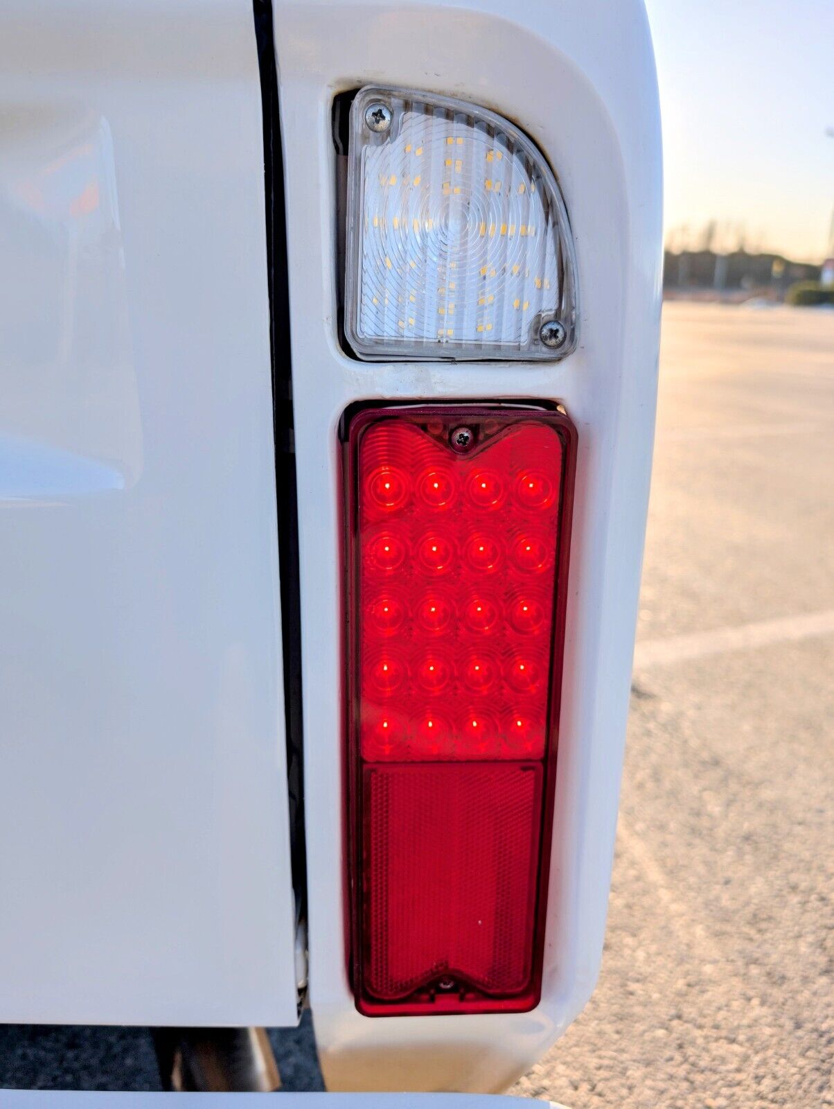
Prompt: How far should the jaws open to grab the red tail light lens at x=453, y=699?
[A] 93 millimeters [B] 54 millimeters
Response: [A]

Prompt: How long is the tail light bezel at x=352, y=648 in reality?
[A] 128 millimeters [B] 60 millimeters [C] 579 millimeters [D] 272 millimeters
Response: [D]

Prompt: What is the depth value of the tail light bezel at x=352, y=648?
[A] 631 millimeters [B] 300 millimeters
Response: [A]

